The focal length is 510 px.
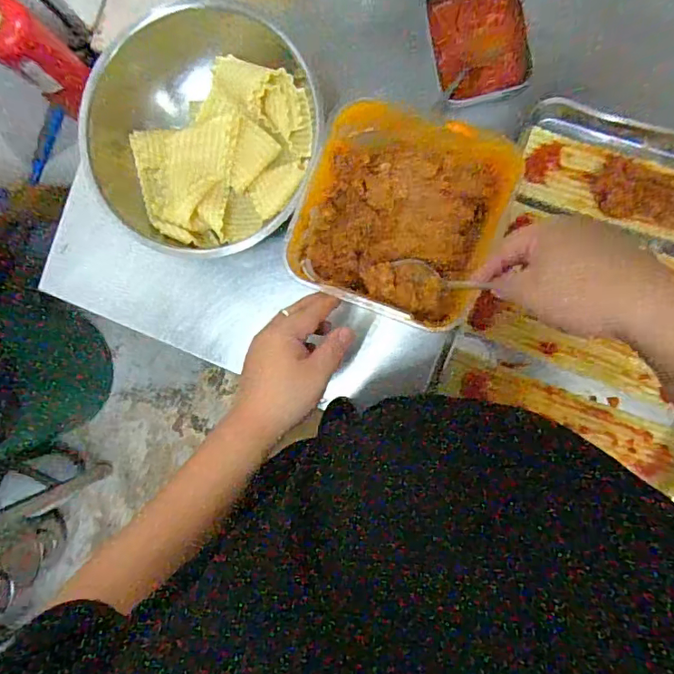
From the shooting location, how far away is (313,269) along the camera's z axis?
1.690ft

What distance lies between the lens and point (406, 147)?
0.489 metres

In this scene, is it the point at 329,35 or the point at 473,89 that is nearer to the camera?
the point at 473,89

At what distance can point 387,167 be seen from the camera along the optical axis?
49.8cm

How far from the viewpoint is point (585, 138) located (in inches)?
22.77

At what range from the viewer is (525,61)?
565mm

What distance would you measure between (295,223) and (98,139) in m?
0.753

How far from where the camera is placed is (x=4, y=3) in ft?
3.256

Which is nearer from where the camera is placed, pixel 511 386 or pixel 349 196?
pixel 349 196

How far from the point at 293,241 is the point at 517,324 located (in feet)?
0.974

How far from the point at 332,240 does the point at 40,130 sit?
39.95 inches

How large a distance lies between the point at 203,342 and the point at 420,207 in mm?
336

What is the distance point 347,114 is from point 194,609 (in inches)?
17.23

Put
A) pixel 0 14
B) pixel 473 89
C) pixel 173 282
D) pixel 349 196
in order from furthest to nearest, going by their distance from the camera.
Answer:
1. pixel 0 14
2. pixel 173 282
3. pixel 473 89
4. pixel 349 196

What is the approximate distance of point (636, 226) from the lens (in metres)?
0.584

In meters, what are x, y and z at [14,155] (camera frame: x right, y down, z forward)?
(-0.745, -0.419, 1.167)

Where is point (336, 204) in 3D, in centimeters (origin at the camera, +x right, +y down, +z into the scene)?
(-0.1, -13.1, 51.1)

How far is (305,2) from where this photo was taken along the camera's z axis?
66.2 centimetres

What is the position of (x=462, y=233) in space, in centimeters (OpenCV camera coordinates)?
(11.7, -9.7, 48.7)

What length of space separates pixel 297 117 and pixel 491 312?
1.044 feet

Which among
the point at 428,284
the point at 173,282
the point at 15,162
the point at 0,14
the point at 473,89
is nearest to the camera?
the point at 428,284

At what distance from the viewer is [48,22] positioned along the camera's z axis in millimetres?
1106
